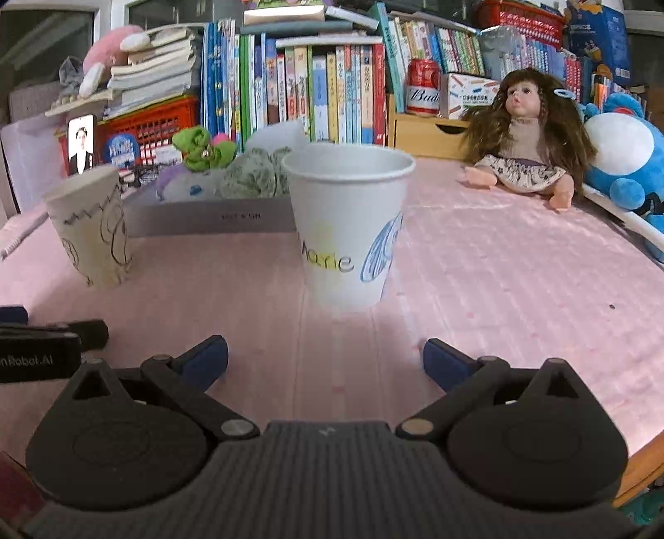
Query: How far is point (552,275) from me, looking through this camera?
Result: Approximately 22.2 centimeters
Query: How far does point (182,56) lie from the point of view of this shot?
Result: Approximately 42.8 centimeters
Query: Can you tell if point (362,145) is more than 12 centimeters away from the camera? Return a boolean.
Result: True
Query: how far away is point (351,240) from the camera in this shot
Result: Approximately 16.1 centimeters
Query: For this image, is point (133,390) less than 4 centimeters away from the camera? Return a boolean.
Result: False
